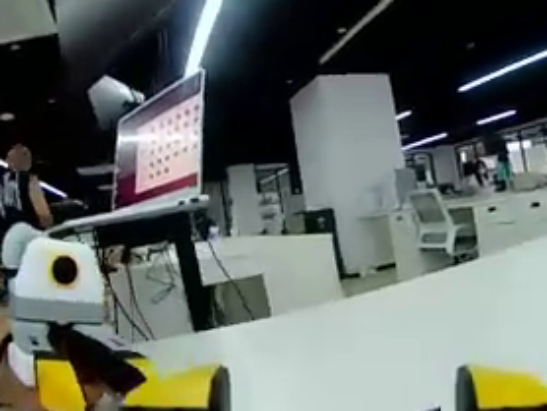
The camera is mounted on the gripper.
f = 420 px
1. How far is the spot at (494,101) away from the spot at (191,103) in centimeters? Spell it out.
four hundred ninety-nine centimetres
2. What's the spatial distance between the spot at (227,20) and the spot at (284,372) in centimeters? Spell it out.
three hundred sixty-four centimetres
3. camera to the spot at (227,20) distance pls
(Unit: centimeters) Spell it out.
three hundred forty-seven centimetres
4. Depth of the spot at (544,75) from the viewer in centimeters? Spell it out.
four hundred twenty centimetres
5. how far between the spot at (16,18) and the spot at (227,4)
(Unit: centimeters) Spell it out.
one hundred seventy-five centimetres
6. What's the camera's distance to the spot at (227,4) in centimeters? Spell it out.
three hundred twenty-two centimetres
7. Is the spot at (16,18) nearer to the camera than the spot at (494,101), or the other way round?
the spot at (16,18)
